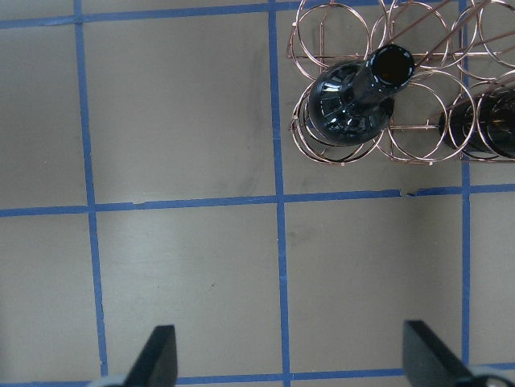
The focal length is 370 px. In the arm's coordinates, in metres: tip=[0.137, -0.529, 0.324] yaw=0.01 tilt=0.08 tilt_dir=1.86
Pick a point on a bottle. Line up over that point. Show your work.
Bottle: pixel (351, 96)
Where the gripper would land: (275, 233)
Error right in the image ≈ 0.054 m
Error up in the image ≈ 0.126 m
Image right, in the arm's axes = (cos(yaw), sin(yaw)) = (cos(0.01), sin(0.01)) = (1.000, 0.010)
Image up, in the arm's axes = (-sin(yaw), cos(yaw)) = (-0.010, 1.000)
Move = error right × image right + error up × image up = 0.054 × (1.000, 0.010) + 0.126 × (-0.010, 1.000) = (0.053, 0.127) m
New position = tip + move = (0.137, -0.529) + (0.053, 0.127) = (0.190, -0.402) m
Length of the move = √(0.053² + 0.127²) = 0.138 m
Lined up before the move (within 0.02 m)? 0.138 ≥ 0.02, so no
